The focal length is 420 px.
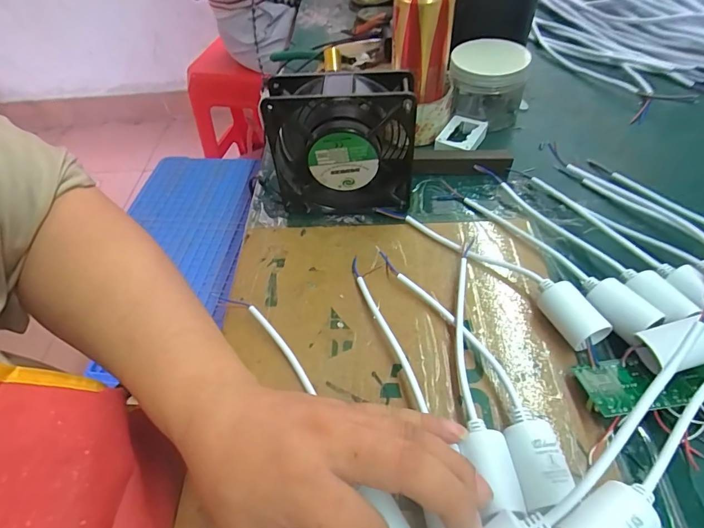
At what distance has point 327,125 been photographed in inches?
13.44

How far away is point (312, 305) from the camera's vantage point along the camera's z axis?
338 mm

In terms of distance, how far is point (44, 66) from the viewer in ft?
5.80

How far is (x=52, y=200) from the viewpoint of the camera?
0.28m

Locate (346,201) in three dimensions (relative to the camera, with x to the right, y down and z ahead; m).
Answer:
(-0.005, -0.060, 0.404)

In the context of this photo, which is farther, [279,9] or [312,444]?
[279,9]

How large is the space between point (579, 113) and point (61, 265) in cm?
52.3

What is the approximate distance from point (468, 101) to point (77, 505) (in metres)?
0.50

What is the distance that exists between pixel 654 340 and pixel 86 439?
0.34 meters

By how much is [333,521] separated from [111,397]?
160mm

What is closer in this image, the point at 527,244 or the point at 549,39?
the point at 527,244

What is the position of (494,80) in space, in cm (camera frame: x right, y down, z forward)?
(14.5, -18.7, 42.5)

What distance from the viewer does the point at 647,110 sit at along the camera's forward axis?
47.2cm

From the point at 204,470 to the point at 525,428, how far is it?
0.18 metres

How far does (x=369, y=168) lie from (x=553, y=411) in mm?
230

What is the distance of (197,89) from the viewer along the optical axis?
4.067ft

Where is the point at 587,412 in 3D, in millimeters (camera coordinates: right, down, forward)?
(149, 94, 265)

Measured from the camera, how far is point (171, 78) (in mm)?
1737

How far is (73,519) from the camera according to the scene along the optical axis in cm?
19.7

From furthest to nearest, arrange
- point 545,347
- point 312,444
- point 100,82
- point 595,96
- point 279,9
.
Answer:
1. point 100,82
2. point 279,9
3. point 595,96
4. point 545,347
5. point 312,444

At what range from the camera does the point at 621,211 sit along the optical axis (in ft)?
1.24

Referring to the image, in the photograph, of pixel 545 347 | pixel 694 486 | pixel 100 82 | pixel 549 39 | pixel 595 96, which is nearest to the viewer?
pixel 694 486

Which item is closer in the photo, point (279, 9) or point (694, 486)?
point (694, 486)
